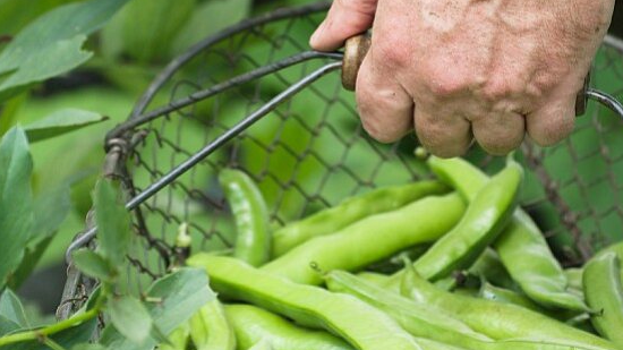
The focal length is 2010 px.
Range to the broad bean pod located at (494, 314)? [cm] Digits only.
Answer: 114.9
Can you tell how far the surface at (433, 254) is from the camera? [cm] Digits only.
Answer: 119.9
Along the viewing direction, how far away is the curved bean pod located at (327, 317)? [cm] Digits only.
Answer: 109.4
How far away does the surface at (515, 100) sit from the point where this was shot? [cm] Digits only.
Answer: 106.5
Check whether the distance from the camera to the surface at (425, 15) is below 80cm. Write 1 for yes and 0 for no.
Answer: 0
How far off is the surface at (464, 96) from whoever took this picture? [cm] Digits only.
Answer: 106.9
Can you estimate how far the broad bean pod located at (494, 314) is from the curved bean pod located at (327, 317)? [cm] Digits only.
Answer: 11.1
